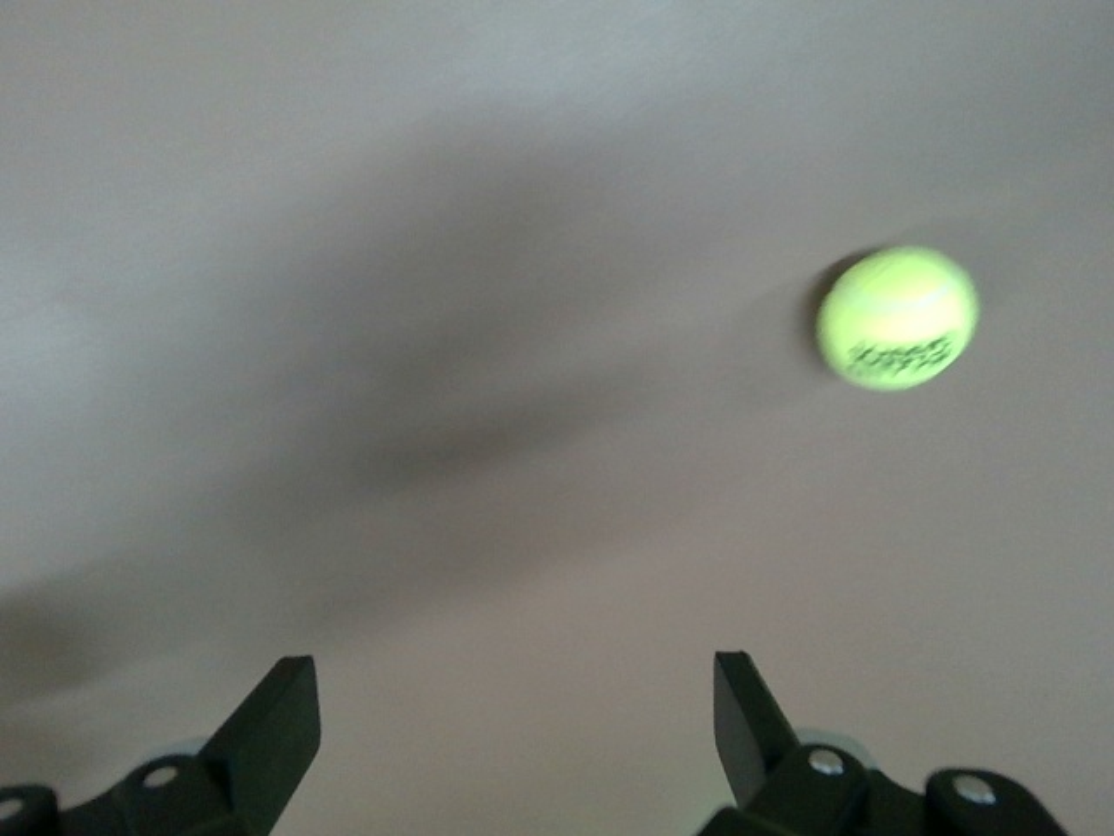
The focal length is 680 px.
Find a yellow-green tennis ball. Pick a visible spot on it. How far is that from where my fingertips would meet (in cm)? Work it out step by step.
Where the fingertips would meet: at (516, 666), depth ≈ 16.4 cm
Yellow-green tennis ball: at (899, 314), depth ≈ 31.3 cm
Ahead = object depth - fingertip depth = 31.3 - 16.4 = 14.9 cm
Right of the fingertips ≈ 16.9 cm
Down from the fingertips ≈ -10.9 cm
Straight-line distance = √(ahead² + right² + down²) = √(14.9² + 16.9² + (-10.9)²) = 25.0 cm
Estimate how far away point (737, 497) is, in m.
0.415
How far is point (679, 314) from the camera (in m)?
0.366
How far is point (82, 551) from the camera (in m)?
0.412
